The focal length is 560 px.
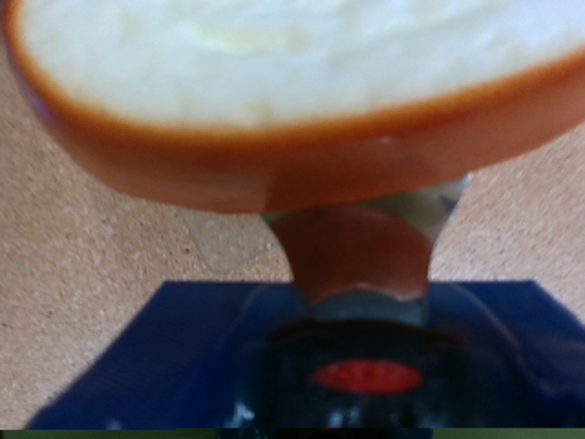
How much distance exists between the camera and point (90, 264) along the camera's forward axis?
0.978 ft

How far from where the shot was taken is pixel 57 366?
0.944ft

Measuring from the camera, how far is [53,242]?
30.2 centimetres

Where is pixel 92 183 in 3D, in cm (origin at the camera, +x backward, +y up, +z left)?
(-30.8, 1.9, 11.5)

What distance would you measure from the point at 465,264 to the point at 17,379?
0.237 metres

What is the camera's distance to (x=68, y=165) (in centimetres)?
31.1

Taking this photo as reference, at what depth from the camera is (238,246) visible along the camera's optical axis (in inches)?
11.69

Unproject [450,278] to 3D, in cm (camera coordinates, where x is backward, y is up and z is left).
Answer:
(-28.7, -3.1, -7.6)

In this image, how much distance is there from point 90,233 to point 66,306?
0.040m

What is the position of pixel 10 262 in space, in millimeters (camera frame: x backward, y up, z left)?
(-301, -24, 156)

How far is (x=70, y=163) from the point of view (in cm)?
31.1

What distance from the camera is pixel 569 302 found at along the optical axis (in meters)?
0.284

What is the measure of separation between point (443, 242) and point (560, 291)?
0.062 meters

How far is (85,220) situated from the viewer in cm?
30.4

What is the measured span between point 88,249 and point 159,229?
3.9 cm

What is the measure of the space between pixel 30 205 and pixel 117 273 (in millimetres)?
63

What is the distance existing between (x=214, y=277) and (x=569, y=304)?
0.181 meters

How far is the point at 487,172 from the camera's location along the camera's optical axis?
0.300 metres
